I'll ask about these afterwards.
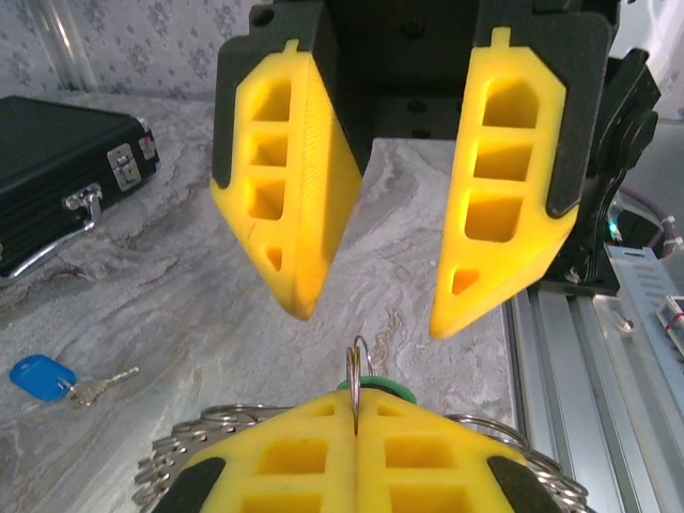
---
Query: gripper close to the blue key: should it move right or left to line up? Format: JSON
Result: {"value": "left"}
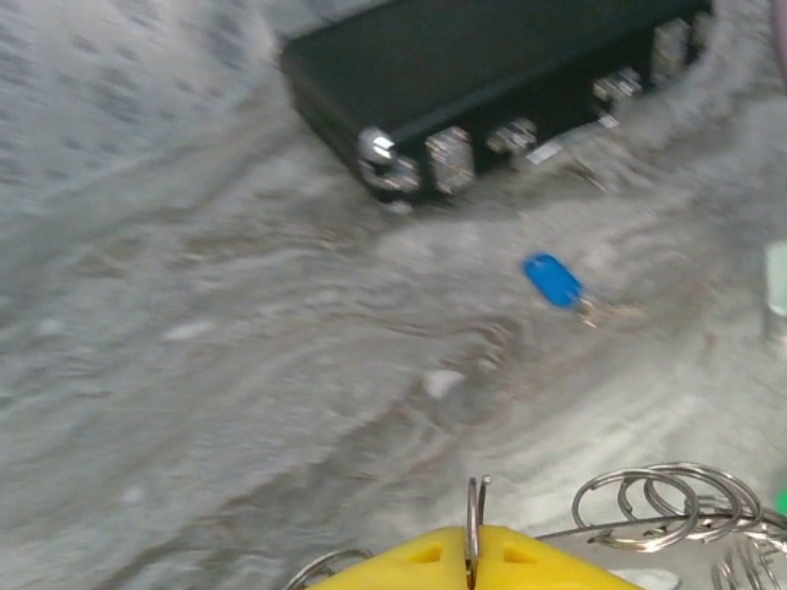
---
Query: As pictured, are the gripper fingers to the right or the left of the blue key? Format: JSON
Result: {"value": "left"}
